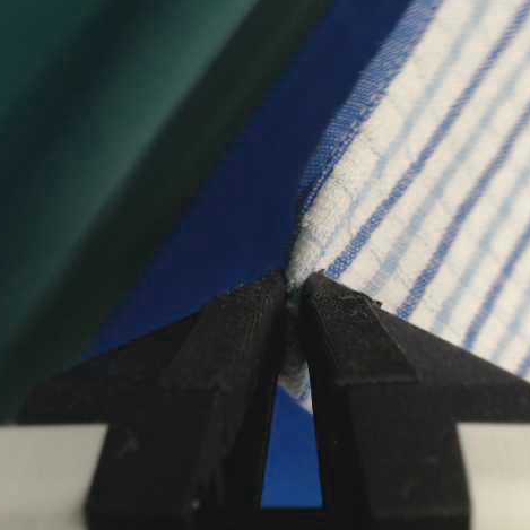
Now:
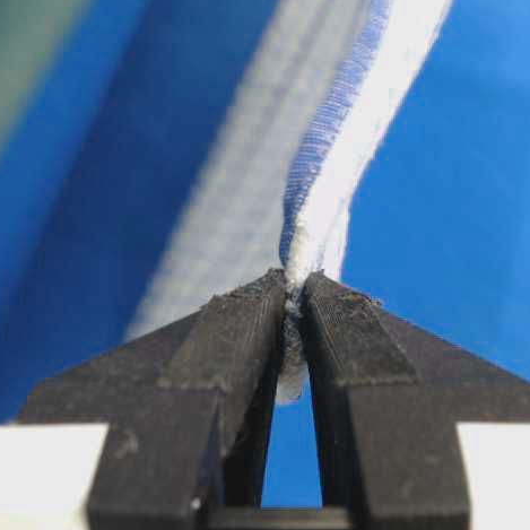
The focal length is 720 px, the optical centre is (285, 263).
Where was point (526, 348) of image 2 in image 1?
out of view
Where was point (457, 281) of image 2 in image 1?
out of view
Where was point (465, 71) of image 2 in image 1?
out of view
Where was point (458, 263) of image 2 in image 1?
out of view
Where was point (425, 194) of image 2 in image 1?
out of view
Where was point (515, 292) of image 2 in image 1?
out of view
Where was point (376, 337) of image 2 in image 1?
on the gripper
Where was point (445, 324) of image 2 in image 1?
out of view
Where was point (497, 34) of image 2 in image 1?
out of view
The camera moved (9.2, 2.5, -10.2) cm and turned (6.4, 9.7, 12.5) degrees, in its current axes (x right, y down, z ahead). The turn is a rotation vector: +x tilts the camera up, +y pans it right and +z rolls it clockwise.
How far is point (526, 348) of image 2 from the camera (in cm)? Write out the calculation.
Same point in image 1: out of view, so can't triangulate
Depth ≈ 31.6 cm
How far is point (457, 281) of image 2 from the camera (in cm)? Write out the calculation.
Same point in image 1: out of view, so can't triangulate
Depth ≈ 33.2 cm
